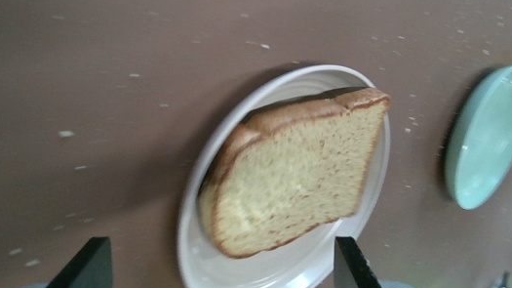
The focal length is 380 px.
how much to move the arm left or right and up or down so it lines up with the slice at (x=297, y=171)
About 1.7 inches right and 0.3 inches up.

how much to move the arm left or right and up or down so it lines up with the plate at (x=255, y=287)
About 0.6 inches right and 3.6 inches down.

Estimate how much forward motion is left before the fingertips draw even with the plate at (x=255, y=287).
Still 4.7 inches.

tcp to the slice at (x=297, y=171) along the approach axis, how far
Something like 3.7 inches.

